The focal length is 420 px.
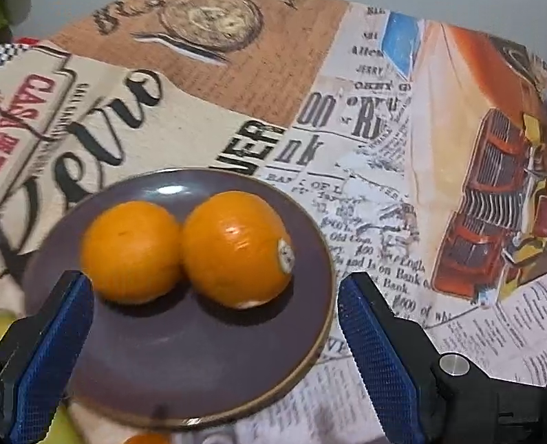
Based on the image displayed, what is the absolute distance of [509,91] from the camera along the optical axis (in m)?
0.42

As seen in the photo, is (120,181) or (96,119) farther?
(96,119)

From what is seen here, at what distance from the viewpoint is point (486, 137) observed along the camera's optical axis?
0.37m

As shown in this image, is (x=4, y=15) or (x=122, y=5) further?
(x=4, y=15)

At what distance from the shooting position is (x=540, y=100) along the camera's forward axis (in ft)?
1.42

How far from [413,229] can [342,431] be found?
0.15 meters

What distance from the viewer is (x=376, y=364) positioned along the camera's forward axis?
0.09m

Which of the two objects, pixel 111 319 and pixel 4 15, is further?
pixel 4 15

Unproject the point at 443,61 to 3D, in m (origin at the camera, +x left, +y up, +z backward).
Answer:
(-0.204, 0.179, -0.445)

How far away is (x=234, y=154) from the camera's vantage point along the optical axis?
14.87 inches

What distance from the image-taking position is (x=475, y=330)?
254 millimetres

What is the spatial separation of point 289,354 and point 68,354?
6.10 inches

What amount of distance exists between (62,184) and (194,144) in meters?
0.13

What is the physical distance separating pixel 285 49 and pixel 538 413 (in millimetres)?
489

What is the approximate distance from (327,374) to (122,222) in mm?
148

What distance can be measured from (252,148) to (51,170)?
0.587ft

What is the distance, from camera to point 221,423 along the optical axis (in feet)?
0.68

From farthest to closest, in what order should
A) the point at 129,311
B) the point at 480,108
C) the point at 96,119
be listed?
the point at 480,108
the point at 96,119
the point at 129,311

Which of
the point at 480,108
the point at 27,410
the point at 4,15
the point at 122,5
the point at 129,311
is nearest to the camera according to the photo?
the point at 27,410

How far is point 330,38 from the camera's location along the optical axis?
50.3cm

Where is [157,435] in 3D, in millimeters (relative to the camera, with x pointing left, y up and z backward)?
(52, -105, -182)

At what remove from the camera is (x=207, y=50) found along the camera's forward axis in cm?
46.5

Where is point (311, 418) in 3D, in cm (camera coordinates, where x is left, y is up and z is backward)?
(-2.3, -10.6, -21.2)
